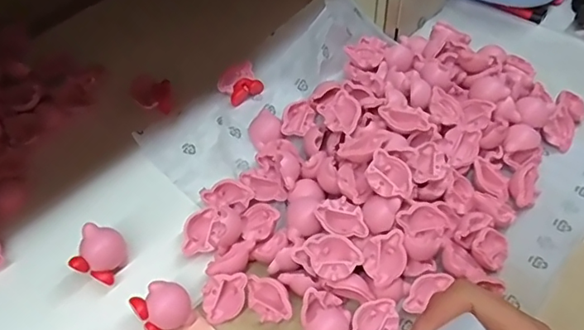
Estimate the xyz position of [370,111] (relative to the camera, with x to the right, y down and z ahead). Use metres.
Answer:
(0.060, -0.041, 0.406)

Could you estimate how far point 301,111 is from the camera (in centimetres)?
43.7

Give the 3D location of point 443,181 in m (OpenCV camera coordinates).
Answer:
(0.111, 0.012, 0.387)

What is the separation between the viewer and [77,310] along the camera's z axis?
35.6 centimetres

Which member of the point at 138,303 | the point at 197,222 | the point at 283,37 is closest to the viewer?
the point at 138,303

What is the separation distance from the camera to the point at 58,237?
38.3cm

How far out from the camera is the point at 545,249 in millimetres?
375

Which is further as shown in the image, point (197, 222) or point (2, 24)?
point (2, 24)

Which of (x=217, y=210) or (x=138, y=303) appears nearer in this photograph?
(x=138, y=303)

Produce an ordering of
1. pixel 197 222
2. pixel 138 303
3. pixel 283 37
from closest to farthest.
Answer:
pixel 138 303 < pixel 197 222 < pixel 283 37

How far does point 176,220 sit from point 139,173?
53 millimetres

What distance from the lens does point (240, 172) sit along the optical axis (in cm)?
41.1

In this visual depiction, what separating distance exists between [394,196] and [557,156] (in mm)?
167

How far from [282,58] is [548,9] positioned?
290mm

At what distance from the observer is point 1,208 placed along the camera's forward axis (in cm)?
39.2

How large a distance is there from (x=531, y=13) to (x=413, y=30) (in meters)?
0.117

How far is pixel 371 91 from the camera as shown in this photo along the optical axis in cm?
42.9

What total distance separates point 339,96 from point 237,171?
3.84 inches

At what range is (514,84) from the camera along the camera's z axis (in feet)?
1.412

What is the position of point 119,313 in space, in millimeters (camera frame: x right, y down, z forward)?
(-115, 99, 354)

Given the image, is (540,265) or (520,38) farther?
(520,38)

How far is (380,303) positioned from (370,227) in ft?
0.162

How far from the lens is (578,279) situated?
1.188 feet
